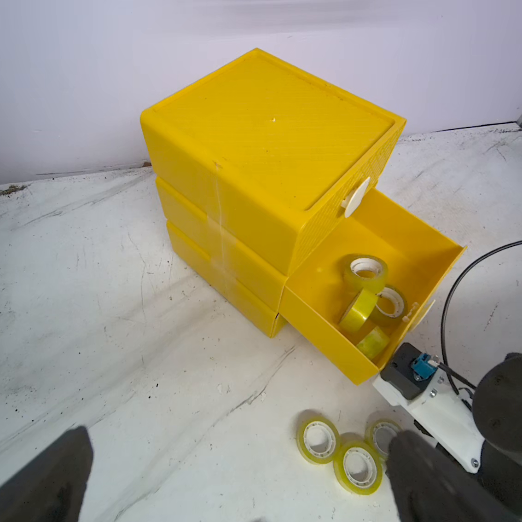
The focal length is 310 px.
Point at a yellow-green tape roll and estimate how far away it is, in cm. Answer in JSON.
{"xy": [316, 432], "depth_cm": 37.0}
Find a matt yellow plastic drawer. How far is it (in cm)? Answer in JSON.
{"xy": [264, 142], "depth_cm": 29.6}
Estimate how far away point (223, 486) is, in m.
0.34
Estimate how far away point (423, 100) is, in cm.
61.7
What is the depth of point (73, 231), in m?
0.52
